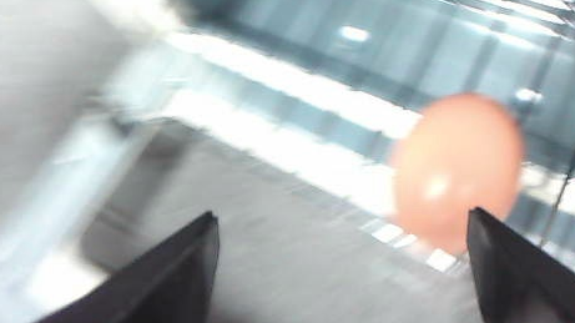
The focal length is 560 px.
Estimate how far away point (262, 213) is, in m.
0.300
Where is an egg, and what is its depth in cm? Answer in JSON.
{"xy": [457, 170], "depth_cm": 20.0}
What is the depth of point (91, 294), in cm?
8.6
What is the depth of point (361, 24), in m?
0.320
